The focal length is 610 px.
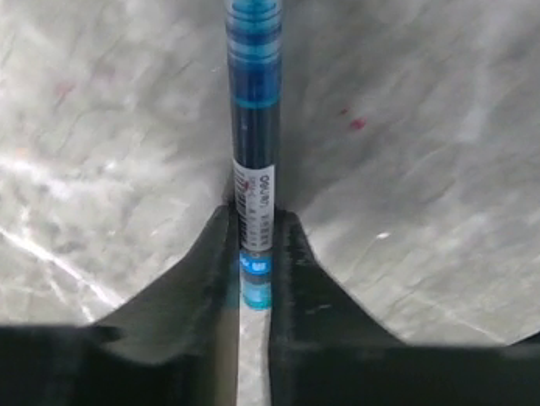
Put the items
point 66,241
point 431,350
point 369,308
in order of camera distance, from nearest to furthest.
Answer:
point 431,350 < point 66,241 < point 369,308

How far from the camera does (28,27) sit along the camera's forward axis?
0.110m

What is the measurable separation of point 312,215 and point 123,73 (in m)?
0.060

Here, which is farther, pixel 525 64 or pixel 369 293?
pixel 369 293

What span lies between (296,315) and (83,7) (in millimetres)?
66

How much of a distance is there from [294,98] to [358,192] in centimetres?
3.4

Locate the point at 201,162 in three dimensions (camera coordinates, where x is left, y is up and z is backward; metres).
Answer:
(0.015, 0.009, -0.138)

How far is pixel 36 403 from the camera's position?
0.108ft

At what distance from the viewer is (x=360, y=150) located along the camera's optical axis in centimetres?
13.5

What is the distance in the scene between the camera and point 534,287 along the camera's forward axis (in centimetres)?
18.1

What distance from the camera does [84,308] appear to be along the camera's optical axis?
0.191 metres

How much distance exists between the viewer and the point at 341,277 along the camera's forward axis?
6.94 inches

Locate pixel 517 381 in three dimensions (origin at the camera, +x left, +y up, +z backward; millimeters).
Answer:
(-13, -9, -33)

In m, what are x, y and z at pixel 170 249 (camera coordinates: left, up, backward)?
(0.027, -0.012, -0.166)

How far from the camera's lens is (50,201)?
0.150 m

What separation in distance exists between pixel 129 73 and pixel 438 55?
6.0 centimetres

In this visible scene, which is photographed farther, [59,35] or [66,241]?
[66,241]

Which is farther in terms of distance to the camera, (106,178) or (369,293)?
(369,293)

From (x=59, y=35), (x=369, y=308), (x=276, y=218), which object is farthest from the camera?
(x=369, y=308)

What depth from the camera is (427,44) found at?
112 millimetres

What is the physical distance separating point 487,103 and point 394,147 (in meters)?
0.022

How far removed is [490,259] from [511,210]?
0.86 inches

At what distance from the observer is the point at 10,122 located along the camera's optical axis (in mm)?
129
